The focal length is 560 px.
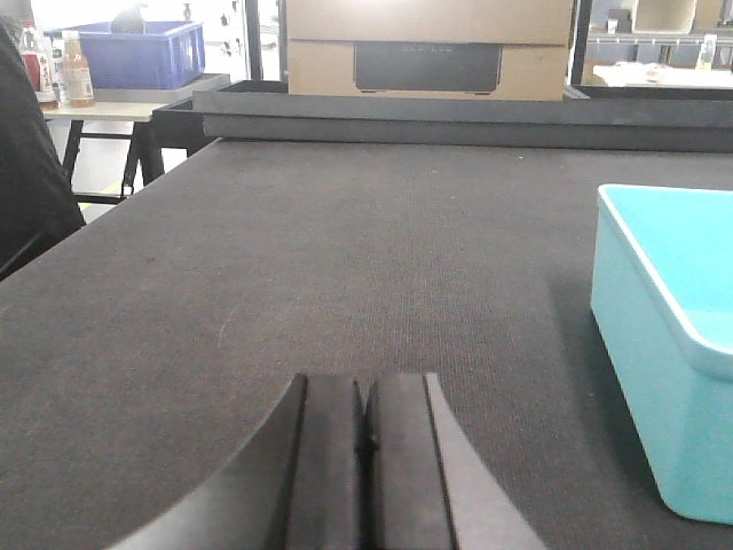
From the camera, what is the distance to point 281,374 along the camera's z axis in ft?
1.273

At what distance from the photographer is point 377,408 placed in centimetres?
9.5

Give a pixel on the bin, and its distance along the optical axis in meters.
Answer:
[671,344], 0.272 meters

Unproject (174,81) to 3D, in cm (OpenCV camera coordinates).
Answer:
(-55.5, -52.3, 177.9)

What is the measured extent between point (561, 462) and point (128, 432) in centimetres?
24.8

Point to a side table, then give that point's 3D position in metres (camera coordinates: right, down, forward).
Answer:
(105,112), at (-0.669, -0.371, 1.550)

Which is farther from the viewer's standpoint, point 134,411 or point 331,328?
point 331,328

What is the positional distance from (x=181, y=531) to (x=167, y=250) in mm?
550

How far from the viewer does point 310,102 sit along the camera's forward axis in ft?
3.394

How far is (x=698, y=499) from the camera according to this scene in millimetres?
271

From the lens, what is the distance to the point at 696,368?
0.242 meters

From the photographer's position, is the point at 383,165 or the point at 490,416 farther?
the point at 383,165

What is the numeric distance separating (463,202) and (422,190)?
0.219 feet

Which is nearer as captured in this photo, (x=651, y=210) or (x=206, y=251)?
(x=651, y=210)

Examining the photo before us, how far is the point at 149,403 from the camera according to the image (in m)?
0.361

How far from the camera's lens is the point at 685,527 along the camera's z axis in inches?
10.82

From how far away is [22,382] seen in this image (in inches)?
15.06

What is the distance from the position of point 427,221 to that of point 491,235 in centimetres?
7.8

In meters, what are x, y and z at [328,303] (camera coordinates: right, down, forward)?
(-0.021, 0.046, 0.483)
